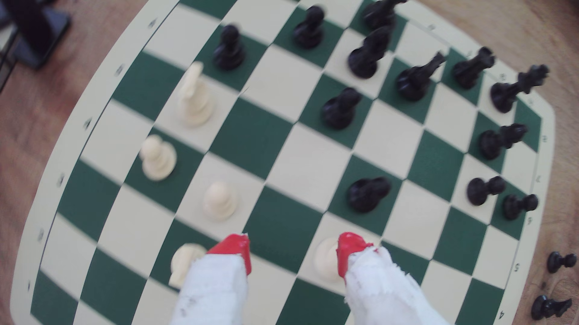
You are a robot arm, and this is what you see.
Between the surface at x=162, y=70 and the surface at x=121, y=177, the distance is 7cm.
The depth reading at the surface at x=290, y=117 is 21cm.
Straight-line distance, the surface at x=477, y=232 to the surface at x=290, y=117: 14cm.
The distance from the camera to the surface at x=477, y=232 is 22cm.
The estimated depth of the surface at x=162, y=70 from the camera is 20cm.
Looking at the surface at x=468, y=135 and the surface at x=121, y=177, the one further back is the surface at x=468, y=135.
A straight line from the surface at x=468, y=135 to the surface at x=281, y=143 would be 13cm long.
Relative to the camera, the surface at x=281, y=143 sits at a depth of 21cm.
